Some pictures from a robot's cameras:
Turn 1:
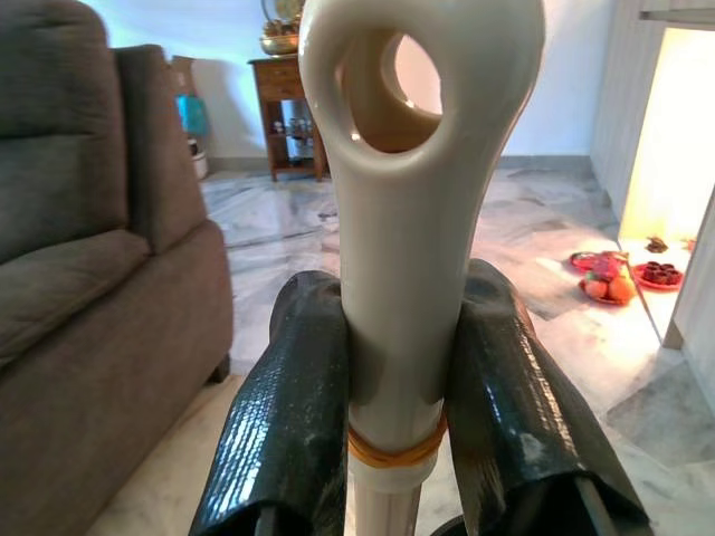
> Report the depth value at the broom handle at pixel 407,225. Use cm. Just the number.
6
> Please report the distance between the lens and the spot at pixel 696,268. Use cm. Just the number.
115
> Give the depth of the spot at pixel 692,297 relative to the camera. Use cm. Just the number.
117
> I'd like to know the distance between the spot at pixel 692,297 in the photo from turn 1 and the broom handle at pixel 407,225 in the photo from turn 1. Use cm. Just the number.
139
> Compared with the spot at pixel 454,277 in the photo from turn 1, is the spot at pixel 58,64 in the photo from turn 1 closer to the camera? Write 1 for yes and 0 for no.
0
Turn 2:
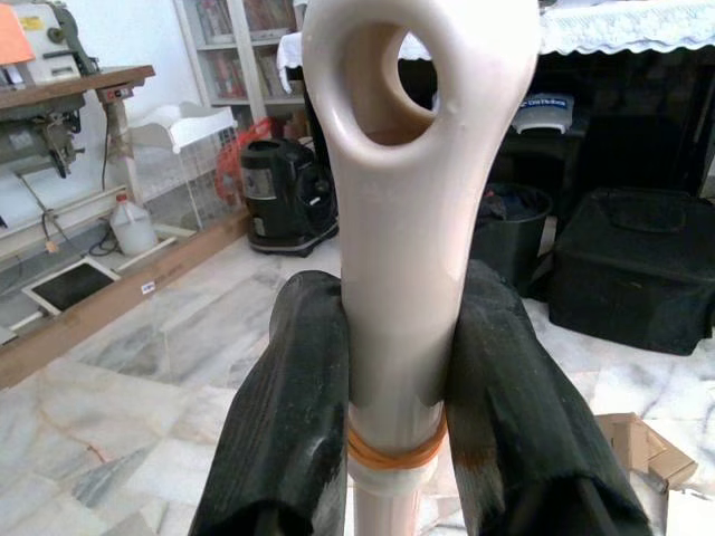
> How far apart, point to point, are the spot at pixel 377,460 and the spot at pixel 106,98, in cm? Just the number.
175
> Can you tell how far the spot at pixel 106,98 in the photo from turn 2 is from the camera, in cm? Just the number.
150
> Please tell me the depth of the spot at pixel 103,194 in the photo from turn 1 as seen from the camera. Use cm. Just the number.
89
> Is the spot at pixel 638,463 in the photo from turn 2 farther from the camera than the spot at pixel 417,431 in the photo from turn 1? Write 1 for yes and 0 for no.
1
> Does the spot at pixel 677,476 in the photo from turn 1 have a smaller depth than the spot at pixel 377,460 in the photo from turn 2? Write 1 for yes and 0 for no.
0
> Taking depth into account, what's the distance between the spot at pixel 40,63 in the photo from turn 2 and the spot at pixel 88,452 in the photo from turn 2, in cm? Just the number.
112
